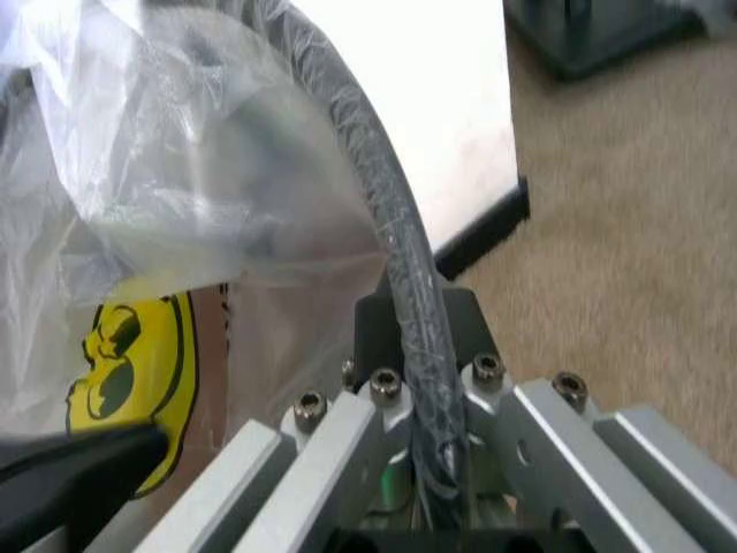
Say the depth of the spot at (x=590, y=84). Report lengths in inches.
26 in

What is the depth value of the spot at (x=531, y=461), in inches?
3 in

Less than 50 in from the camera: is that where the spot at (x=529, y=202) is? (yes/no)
yes

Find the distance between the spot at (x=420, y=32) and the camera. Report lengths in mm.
387 mm

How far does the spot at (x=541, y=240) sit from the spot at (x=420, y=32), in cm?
28 cm

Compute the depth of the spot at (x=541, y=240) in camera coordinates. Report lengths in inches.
21 in

